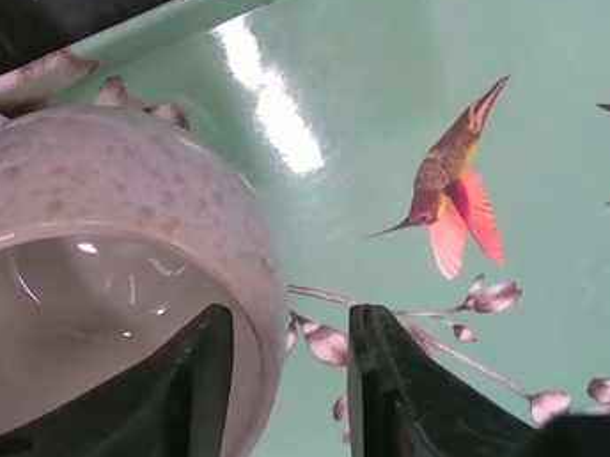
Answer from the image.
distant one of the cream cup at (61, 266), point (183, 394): cream cup at (61, 266)
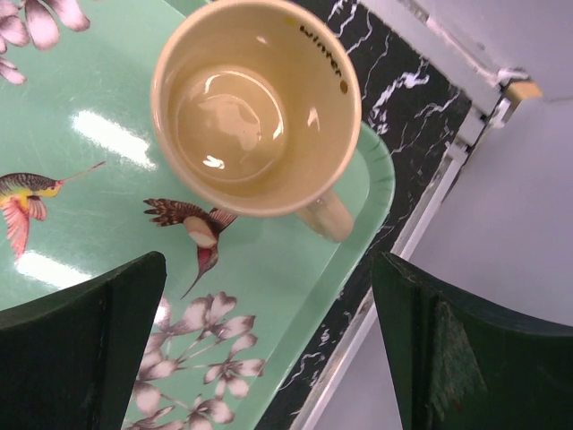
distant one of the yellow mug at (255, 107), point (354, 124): yellow mug at (255, 107)
